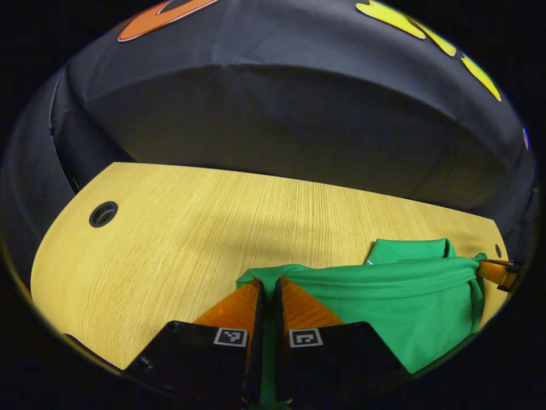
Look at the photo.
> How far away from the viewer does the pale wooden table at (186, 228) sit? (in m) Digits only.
0.178
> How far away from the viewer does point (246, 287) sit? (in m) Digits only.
0.125
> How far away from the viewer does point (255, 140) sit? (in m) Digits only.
0.229
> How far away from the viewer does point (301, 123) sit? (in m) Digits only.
0.199
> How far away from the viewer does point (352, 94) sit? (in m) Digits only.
0.156
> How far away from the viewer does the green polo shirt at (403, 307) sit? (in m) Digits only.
0.112
